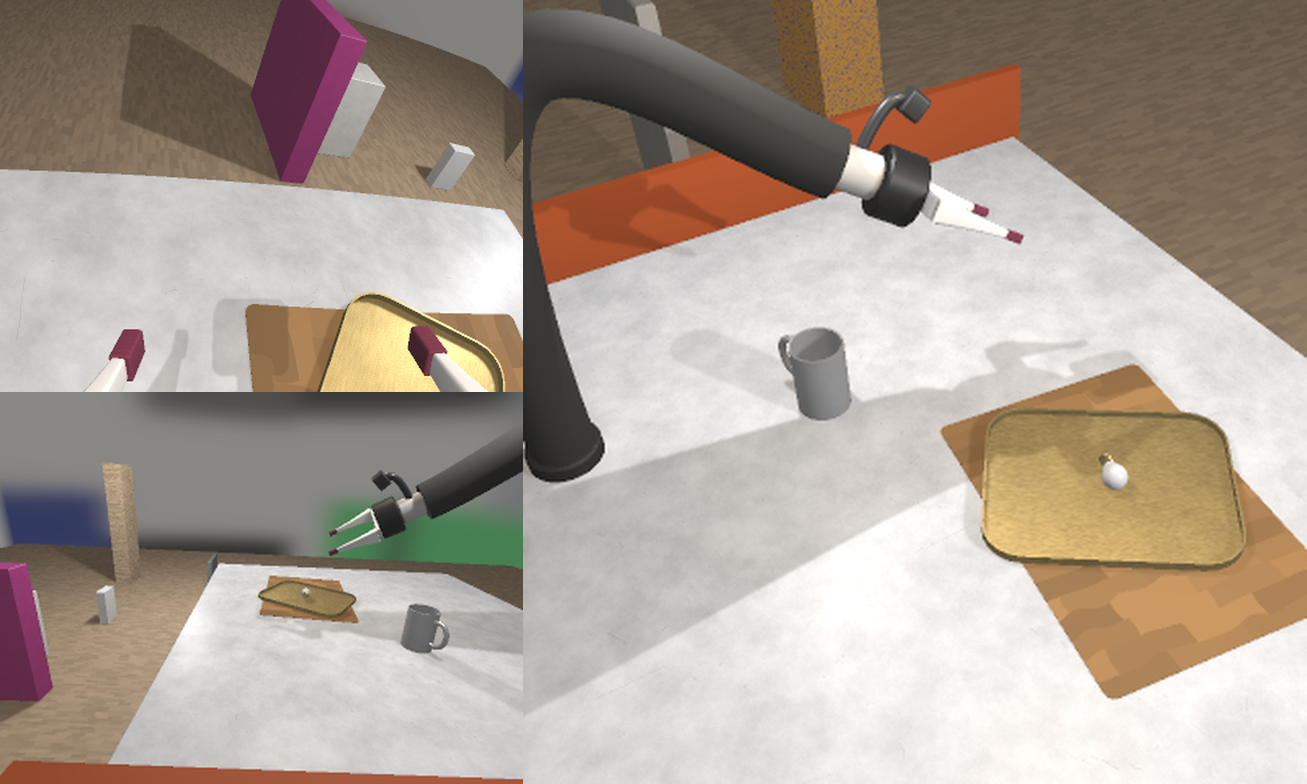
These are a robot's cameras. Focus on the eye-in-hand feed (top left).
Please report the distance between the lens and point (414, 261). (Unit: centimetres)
54.1 cm
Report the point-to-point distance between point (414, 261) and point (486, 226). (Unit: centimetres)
22.7 cm
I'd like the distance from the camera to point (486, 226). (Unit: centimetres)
66.7 cm
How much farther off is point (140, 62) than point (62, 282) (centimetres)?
212.2 cm
